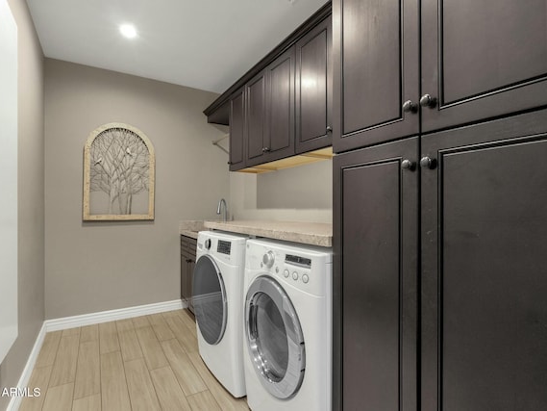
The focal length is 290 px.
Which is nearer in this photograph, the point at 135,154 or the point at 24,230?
the point at 24,230

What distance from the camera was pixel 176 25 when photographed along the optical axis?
224cm

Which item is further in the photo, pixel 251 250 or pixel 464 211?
pixel 251 250

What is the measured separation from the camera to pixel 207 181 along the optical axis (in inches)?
139

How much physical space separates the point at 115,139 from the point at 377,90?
280cm

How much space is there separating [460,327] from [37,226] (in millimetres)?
2905

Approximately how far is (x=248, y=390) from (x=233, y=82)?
290cm

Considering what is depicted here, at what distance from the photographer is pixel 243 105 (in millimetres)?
2681

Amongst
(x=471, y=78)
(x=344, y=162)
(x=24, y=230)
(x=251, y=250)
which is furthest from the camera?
(x=24, y=230)

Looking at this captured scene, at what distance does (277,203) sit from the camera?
9.61 feet

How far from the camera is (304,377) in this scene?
124 cm

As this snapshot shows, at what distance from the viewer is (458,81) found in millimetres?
801

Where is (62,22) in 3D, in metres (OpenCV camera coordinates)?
(-1.59, -1.38, 2.24)

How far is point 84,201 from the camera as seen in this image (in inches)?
113

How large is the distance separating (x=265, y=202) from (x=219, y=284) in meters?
1.41

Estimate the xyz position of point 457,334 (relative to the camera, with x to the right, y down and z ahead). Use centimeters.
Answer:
(51, 36, 81)

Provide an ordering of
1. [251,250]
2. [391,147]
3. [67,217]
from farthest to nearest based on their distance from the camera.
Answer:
[67,217] → [251,250] → [391,147]

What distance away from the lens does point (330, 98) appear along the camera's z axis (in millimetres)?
1729

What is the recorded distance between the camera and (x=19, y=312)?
1821 millimetres

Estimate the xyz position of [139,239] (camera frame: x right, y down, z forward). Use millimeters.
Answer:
(-1423, 359, 3144)

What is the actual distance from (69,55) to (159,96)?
82 cm

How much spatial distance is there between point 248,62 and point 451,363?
108 inches

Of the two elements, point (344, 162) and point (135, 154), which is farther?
point (135, 154)
